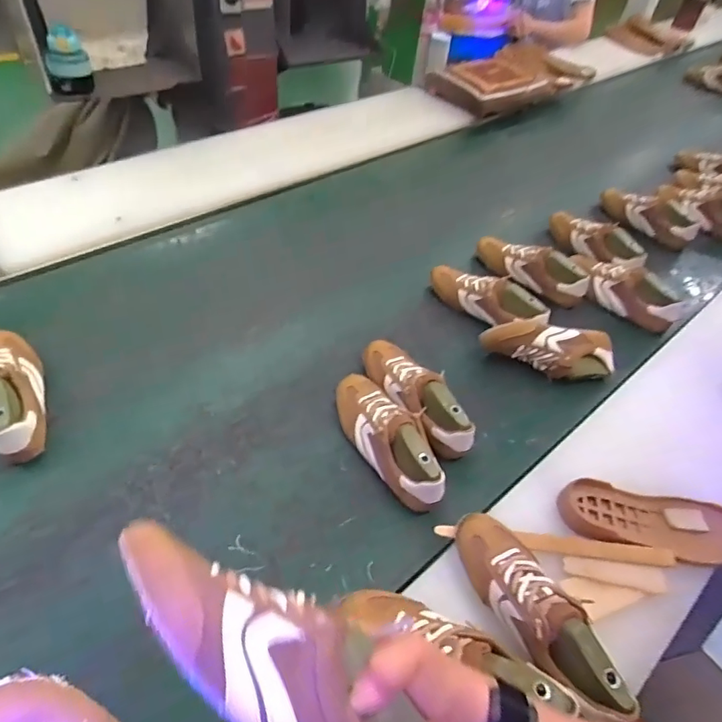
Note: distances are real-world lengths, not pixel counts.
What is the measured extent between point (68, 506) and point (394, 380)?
19.62 inches

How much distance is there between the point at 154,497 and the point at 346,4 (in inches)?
73.76

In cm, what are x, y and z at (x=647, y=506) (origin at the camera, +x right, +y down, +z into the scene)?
(40.5, 20.5, 72.0)

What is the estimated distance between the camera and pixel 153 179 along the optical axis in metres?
1.200

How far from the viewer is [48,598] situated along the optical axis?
0.619 meters

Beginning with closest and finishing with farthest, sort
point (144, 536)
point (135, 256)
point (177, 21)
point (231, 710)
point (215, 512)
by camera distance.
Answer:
1. point (231, 710)
2. point (144, 536)
3. point (215, 512)
4. point (135, 256)
5. point (177, 21)

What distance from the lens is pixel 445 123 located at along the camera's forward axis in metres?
1.663

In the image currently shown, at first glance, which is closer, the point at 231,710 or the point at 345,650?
the point at 231,710

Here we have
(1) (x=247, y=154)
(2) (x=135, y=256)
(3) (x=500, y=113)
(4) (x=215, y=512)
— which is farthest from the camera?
(3) (x=500, y=113)

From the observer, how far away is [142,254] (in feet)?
3.603

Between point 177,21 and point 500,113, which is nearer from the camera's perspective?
point 177,21

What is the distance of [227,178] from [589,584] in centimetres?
119.2

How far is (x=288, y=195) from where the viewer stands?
1234 mm

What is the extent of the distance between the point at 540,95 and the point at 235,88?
40.22 inches

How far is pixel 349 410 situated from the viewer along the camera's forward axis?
0.815 m

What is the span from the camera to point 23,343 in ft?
2.698

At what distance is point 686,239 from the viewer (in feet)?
4.114

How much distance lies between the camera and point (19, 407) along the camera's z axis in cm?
72.0

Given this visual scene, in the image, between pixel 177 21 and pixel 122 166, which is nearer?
pixel 122 166

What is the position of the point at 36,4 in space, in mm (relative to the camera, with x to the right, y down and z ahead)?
(-893, -981, 1402)

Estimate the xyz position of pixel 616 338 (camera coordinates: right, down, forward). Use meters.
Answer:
(0.593, -0.052, 1.181)

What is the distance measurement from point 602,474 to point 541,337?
114.9 centimetres

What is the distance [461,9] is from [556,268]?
1.544 m
